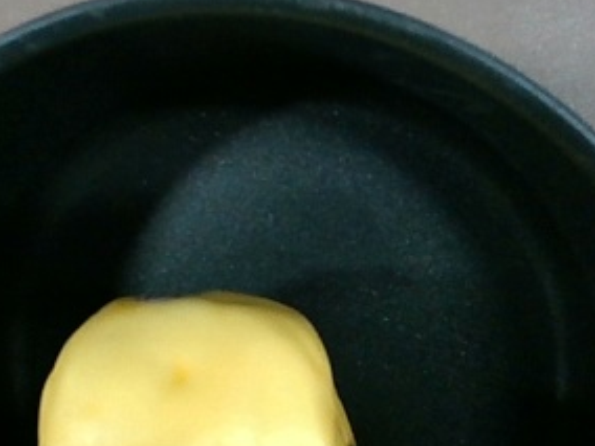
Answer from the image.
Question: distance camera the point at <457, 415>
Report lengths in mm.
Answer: It's 203 millimeters away.

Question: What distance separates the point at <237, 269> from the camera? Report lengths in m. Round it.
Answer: 0.21 meters from the camera.

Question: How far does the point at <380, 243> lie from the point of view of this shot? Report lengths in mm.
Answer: I'd estimate 202 millimeters.

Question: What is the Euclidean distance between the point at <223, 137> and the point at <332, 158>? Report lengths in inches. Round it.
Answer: About 1 inch, straight-line.

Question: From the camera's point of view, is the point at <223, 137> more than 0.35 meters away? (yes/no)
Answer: No.

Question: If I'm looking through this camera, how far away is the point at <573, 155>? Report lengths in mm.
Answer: Close to 118 millimeters.

